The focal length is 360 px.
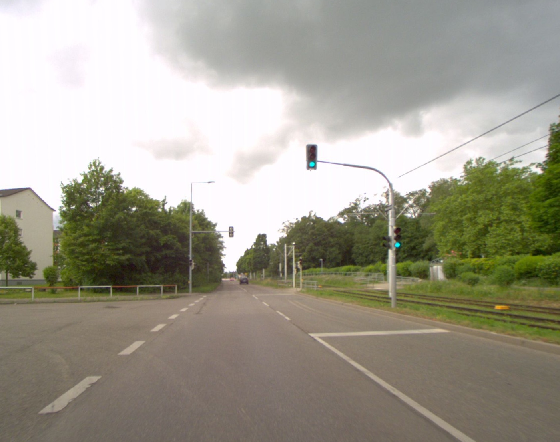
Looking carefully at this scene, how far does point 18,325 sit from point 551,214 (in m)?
22.2

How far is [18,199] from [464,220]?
70.2 meters

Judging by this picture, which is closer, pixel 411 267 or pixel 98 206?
pixel 98 206

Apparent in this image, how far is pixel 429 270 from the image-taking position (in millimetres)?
43748

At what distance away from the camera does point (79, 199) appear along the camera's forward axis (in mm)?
26442

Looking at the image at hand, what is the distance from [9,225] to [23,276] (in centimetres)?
697

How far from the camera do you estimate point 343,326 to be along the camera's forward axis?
11186 millimetres

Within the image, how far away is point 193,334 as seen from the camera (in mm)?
9815

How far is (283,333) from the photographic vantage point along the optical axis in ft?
32.1

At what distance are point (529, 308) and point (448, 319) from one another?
9262 millimetres

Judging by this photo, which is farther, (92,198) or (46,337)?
(92,198)

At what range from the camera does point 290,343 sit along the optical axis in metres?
8.37

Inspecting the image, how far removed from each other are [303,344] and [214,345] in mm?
2105

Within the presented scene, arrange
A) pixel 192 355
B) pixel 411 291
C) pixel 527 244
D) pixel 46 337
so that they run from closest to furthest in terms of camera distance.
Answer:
pixel 192 355 < pixel 46 337 < pixel 411 291 < pixel 527 244

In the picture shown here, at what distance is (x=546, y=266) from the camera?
25487 millimetres

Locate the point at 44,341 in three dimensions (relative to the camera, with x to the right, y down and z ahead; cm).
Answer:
(-627, 315, 858)

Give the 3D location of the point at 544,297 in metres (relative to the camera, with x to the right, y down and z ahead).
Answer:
(12.90, 3.97, 19.41)

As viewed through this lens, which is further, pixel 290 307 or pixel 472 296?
pixel 472 296

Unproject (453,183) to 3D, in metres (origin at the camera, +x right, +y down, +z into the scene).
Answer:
(31.20, -6.09, 73.66)

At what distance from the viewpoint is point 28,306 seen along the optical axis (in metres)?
17.8

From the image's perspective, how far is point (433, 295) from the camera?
27686mm

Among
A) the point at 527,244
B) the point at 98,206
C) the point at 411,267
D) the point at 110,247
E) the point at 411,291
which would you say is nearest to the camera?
the point at 110,247

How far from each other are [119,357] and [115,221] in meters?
22.4
